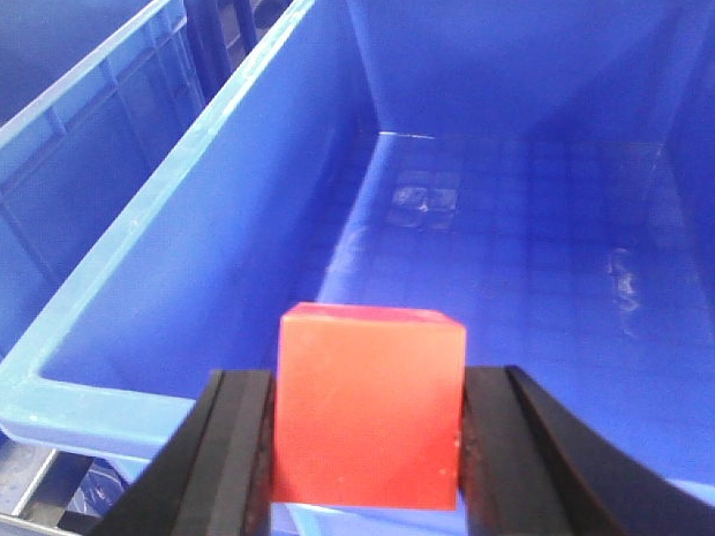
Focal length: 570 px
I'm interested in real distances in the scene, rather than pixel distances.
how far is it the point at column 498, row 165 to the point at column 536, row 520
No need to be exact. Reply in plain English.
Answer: About 50 centimeters, straight-line.
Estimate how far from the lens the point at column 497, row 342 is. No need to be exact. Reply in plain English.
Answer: The camera is 40 centimeters from the point at column 497, row 342.
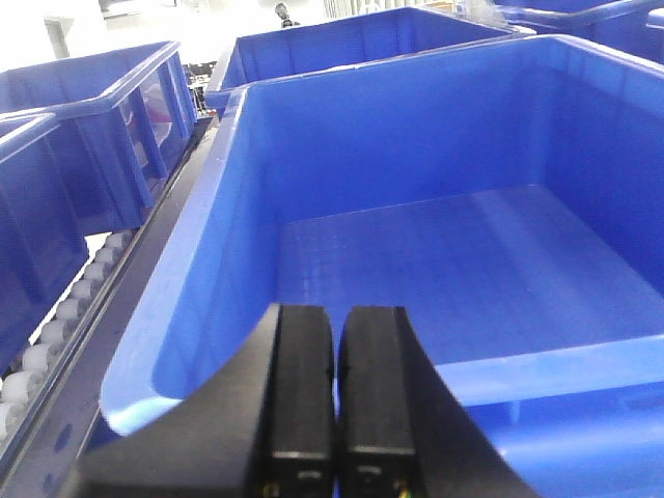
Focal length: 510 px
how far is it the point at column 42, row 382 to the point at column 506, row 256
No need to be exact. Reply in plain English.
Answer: About 42 centimeters, straight-line.
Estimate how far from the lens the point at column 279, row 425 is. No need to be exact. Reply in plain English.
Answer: The camera is 8 centimeters from the point at column 279, row 425.
